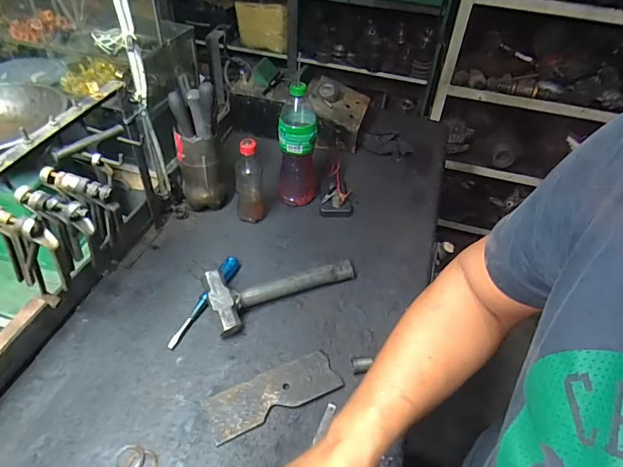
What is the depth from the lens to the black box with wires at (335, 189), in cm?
97.1
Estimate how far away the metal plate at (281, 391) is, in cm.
64.2
